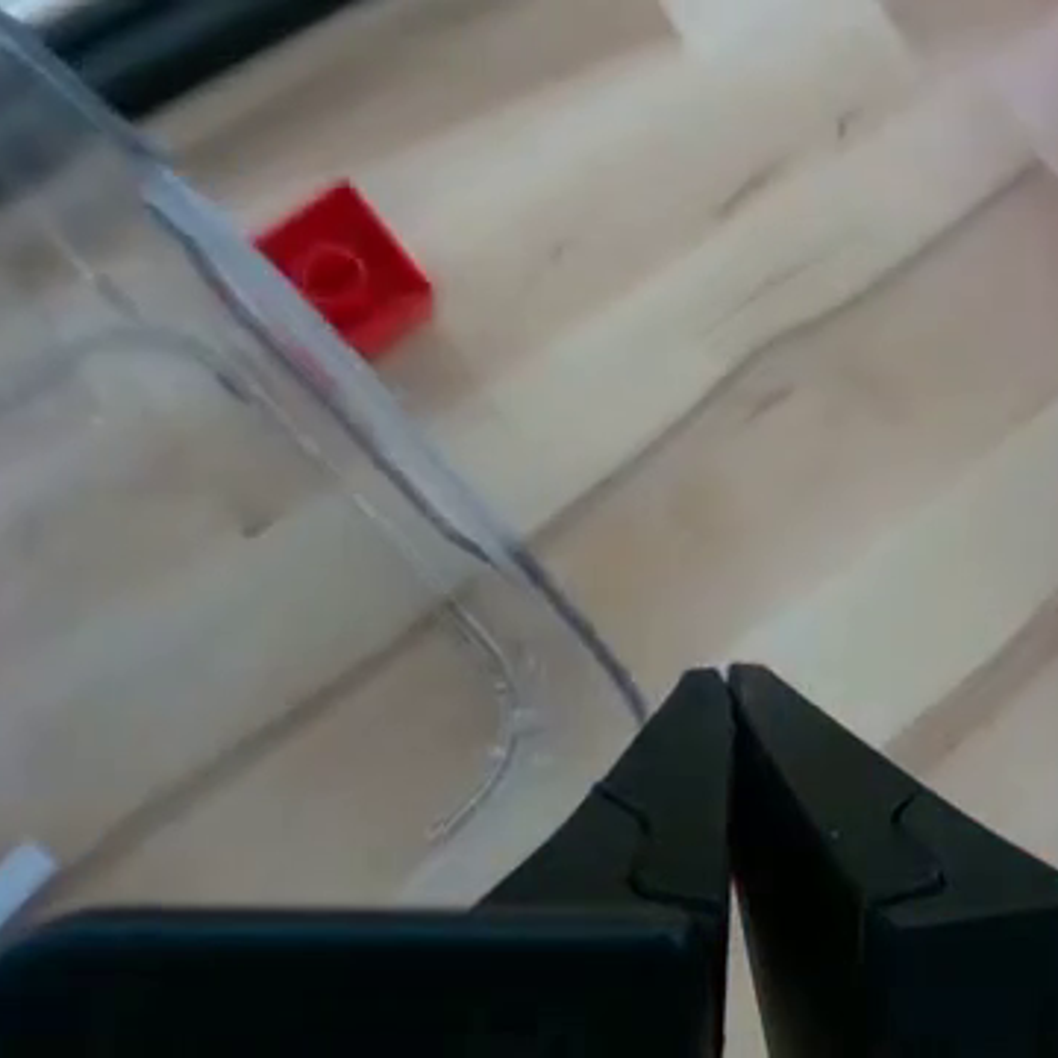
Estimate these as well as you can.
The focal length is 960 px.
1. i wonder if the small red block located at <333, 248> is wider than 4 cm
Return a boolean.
False
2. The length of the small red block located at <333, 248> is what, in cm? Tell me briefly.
3.4 cm end to end.
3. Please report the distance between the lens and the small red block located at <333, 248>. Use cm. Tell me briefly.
The camera is 20.7 cm from the small red block located at <333, 248>.
